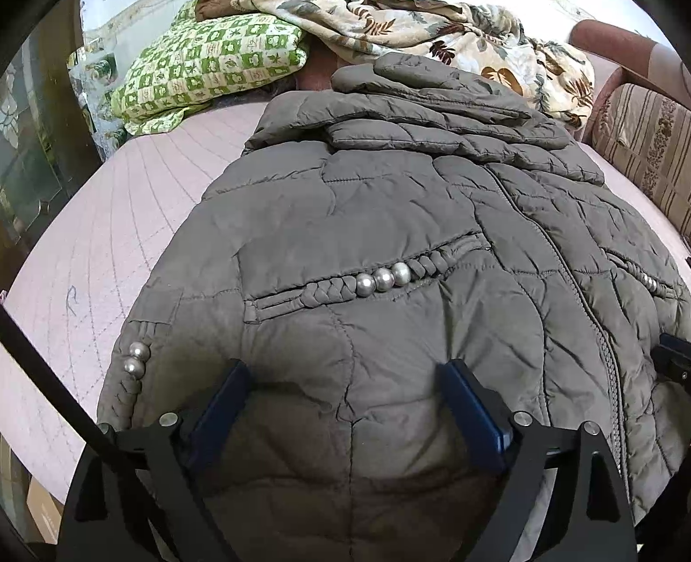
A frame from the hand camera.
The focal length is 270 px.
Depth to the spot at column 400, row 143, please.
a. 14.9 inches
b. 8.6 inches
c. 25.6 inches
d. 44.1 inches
b. 8.6 inches
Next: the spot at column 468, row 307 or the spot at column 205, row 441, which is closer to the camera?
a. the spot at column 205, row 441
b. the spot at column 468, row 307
a. the spot at column 205, row 441
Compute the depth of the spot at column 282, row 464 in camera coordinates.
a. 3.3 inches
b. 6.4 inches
a. 3.3 inches
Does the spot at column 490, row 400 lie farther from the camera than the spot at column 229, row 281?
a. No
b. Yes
a. No
